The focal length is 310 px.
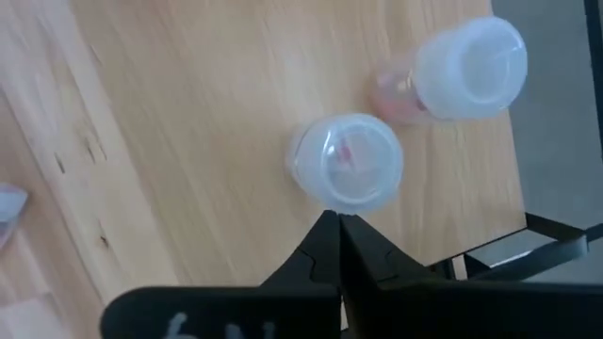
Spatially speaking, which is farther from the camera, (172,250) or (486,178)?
(486,178)

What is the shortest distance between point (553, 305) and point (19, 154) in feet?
1.147

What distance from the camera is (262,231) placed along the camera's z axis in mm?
152

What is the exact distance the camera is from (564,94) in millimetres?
1171

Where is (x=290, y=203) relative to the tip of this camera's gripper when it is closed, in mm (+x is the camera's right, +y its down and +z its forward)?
(-18, -3, 43)

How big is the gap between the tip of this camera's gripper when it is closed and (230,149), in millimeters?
64

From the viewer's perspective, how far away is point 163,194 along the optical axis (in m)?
0.141

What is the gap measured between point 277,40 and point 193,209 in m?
0.088

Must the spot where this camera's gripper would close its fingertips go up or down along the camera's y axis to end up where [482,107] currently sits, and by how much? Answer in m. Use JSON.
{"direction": "up", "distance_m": 0.040}

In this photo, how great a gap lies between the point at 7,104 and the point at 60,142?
1.88 inches

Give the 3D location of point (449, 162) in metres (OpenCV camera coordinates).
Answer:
(0.079, -0.005, 0.166)

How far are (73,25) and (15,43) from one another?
46 millimetres

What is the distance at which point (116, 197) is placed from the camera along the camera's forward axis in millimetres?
274

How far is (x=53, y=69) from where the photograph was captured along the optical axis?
0.824 ft

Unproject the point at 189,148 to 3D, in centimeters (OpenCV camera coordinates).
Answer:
(-5.3, -1.1, 14.0)

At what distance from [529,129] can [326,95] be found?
133.5 cm

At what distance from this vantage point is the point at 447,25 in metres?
0.153

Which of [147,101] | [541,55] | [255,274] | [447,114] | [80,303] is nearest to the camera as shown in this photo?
[447,114]

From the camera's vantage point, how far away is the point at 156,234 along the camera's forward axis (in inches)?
11.22

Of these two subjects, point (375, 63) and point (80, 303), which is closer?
point (375, 63)

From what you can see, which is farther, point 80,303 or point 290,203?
point 80,303

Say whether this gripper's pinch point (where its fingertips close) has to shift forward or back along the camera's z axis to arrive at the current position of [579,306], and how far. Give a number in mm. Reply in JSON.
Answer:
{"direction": "back", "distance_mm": 74}

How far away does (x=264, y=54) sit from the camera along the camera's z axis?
140 mm

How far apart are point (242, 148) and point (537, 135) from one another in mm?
1399

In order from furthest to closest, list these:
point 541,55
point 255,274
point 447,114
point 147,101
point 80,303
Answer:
point 541,55 > point 80,303 > point 255,274 > point 147,101 > point 447,114

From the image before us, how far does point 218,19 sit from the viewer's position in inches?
5.29

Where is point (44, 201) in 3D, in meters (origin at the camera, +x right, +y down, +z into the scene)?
(-0.227, 0.025, 0.263)
